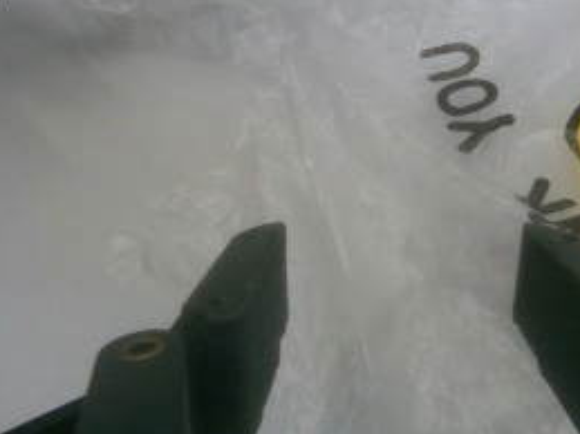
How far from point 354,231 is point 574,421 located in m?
0.133

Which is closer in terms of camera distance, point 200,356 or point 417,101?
point 200,356

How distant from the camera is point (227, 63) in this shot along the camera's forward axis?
274 mm

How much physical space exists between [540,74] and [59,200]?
246 millimetres

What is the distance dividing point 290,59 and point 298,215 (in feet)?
0.352

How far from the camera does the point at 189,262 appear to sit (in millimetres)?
201

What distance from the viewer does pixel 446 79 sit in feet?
0.834

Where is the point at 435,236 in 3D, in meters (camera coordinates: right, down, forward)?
(0.061, 0.008, 0.198)

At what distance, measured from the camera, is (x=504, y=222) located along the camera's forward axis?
198mm

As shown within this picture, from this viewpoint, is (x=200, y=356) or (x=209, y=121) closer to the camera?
(x=200, y=356)

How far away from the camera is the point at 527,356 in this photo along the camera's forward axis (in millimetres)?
164

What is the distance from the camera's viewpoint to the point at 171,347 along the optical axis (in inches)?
2.72

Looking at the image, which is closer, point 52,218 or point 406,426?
point 406,426

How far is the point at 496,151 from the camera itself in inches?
8.74

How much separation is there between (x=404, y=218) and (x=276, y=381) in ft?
0.279

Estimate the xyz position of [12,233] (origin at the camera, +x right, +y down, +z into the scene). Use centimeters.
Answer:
(-11.2, 0.7, 21.7)

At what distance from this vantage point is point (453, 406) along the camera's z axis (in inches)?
6.20

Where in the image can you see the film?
(357, 126)
